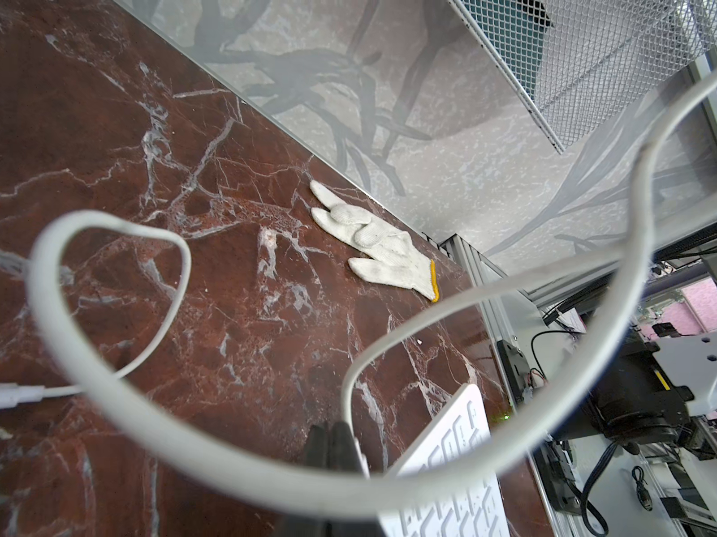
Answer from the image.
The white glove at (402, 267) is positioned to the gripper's right.
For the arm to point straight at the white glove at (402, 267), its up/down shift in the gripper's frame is 3.3 inches down.
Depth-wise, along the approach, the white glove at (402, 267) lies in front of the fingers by 10.8 inches.
